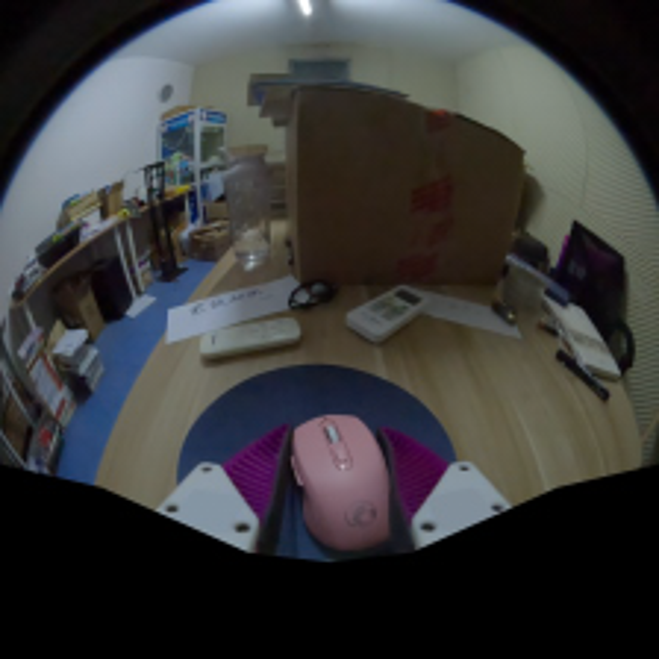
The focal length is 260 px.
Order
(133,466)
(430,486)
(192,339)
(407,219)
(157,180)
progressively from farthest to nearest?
(157,180), (407,219), (192,339), (133,466), (430,486)

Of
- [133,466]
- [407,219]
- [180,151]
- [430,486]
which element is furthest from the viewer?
[180,151]

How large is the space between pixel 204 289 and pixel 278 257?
17.3 cm

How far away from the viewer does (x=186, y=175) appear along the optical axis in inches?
90.81

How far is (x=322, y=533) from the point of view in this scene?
0.133 meters

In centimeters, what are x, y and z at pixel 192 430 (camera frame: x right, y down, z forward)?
(-12.4, 9.2, 19.5)

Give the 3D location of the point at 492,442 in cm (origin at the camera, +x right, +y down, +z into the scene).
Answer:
(15.5, 10.9, 19.0)

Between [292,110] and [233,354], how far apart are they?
35.2cm

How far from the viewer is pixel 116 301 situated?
4.705 feet

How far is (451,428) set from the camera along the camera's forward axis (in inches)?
8.24

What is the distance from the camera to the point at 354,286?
0.412m

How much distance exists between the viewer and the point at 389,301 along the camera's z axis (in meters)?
0.346

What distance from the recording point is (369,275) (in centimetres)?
40.6

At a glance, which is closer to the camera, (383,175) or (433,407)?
(433,407)

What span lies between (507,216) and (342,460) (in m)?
0.487

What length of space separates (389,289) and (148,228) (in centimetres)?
258.6

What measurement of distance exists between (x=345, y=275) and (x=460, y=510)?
36.7 cm

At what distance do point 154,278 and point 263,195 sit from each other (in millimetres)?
2279

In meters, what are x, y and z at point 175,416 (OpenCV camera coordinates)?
(-0.154, 0.087, 0.210)

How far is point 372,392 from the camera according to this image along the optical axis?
0.791 feet

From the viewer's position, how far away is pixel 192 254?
2.382 m

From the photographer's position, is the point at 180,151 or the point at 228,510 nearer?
the point at 228,510

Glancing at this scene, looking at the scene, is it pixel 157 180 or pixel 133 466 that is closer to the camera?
pixel 133 466
